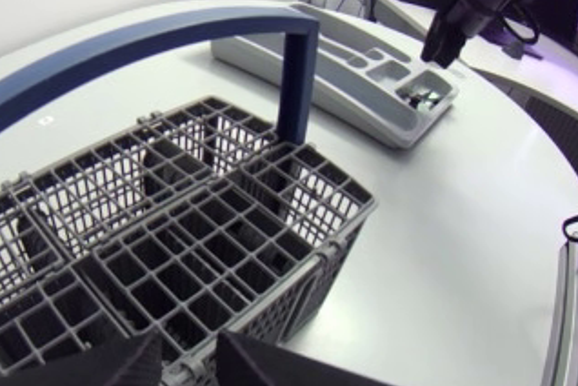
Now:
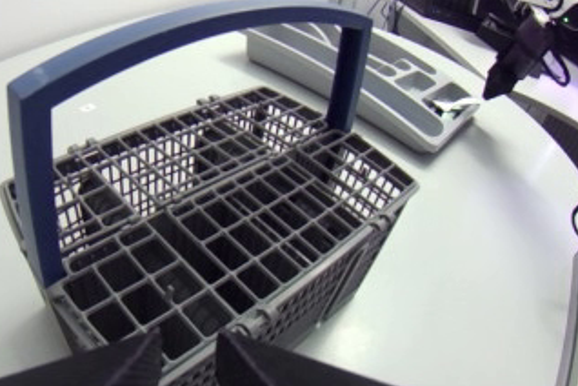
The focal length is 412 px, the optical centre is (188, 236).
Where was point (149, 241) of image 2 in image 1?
[75, 288]
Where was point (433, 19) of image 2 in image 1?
[410, 2]
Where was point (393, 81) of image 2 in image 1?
[364, 72]
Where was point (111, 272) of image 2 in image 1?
[40, 322]
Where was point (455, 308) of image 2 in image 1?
[427, 318]
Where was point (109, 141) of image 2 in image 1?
[42, 173]
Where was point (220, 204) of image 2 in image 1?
[151, 241]
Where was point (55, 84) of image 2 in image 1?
out of view
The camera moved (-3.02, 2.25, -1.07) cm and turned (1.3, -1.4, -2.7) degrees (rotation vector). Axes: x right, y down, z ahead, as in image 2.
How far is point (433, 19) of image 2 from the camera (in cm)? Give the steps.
Match in image 1: (410, 2)
Lens distortion: too large to triangulate
Depth by eye ≈ 108.8 cm
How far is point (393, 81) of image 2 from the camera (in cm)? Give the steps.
Match in image 1: (364, 72)
Lens distortion: too large to triangulate
Depth by eye ≈ 53.2 cm
